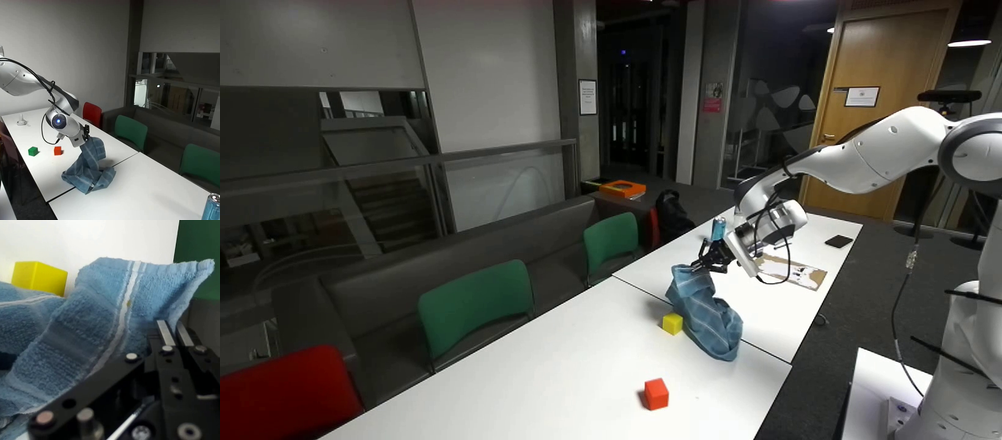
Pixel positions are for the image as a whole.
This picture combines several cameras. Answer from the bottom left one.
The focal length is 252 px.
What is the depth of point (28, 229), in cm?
33.3
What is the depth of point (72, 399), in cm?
9.2
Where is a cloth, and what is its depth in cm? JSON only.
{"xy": [79, 332], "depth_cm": 17.0}
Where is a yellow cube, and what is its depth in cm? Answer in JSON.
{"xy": [38, 277], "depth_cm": 29.5}
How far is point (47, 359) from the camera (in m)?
0.170
